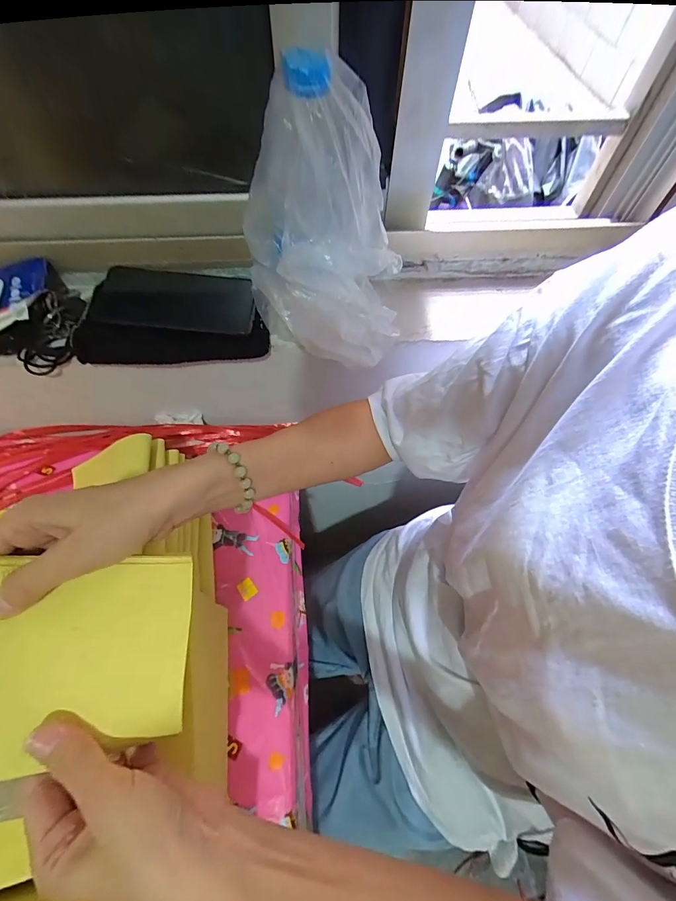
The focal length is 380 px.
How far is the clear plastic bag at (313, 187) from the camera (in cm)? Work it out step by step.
Edge pixels: (291, 49), (345, 366)
True size ≈ 28.2 cm
Size in the image = √((345 − 291)² + (366 − 49)²) = 322 px
Depth = focal length × true size ÷ size in the image = 380 × 28.2 ÷ 322 = 33.3 cm
